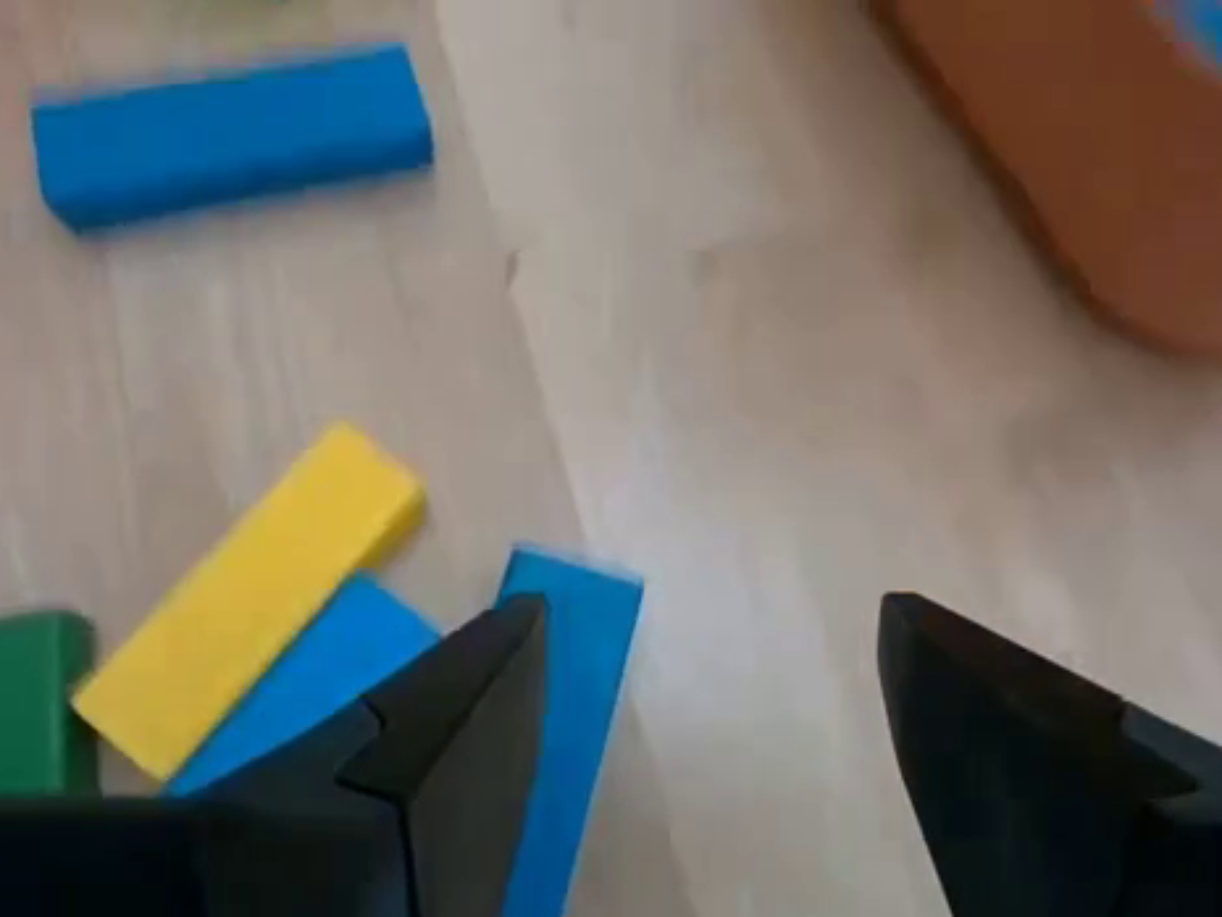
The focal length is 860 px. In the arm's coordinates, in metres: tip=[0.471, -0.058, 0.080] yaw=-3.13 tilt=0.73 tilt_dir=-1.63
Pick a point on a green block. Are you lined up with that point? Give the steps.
Green block: pixel (11, 694)
Spot straight below the gripper: (657, 697)
Gap right in the image ≈ -0.124 m
Gap up in the image ≈ -0.004 m
Image right, in the arm's axes = (cos(yaw), sin(yaw)) = (cos(-3.13), sin(-3.13)) = (-1.000, -0.012)
Image up, in the arm's axes = (-sin(yaw), cos(yaw)) = (0.012, -1.000)
Move = gap right × image right + gap up × image up = -0.124 × (-1.000, -0.012) + (-0.004) × (0.012, -1.000) = (0.124, 0.005) m
Goal = tip + move = (0.471, -0.058) + (0.124, 0.005) = (0.595, -0.053) m
Length of the move = √(0.124² + 0.005²) = 0.124 m
Lined up (within 0.02 m)? 0.124 ≥ 0.02, so no
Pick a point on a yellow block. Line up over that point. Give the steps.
Yellow block: pixel (256, 603)
Spot straight below the gripper: (657, 697)
Gap right in the image ≈ -0.082 m
Gap up in the image ≈ 0.015 m
Image right, in the arm's axes = (cos(yaw), sin(yaw)) = (cos(-3.13), sin(-3.13)) = (-1.000, -0.012)
Image up, in the arm's axes = (-sin(yaw), cos(yaw)) = (0.012, -1.000)
Move = gap right × image right + gap up × image up = -0.082 × (-1.000, -0.012) + 0.015 × (0.012, -1.000) = (0.082, -0.014) m
Goal = tip + move = (0.471, -0.058) + (0.082, -0.014) = (0.553, -0.072) m
Length of the move = √(0.082² + (-0.014)²) = 0.083 m
Lined up before the move (within 0.02 m)? 0.083 ≥ 0.02, so no
